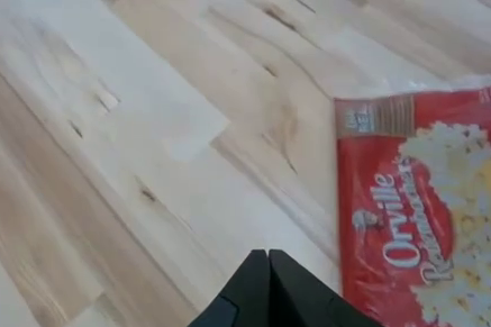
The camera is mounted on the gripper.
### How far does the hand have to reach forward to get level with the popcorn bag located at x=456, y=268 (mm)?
63 mm ahead.

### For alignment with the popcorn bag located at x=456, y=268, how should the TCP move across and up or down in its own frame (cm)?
It's 10.3 cm to the right and 3.8 cm down in the gripper's frame.

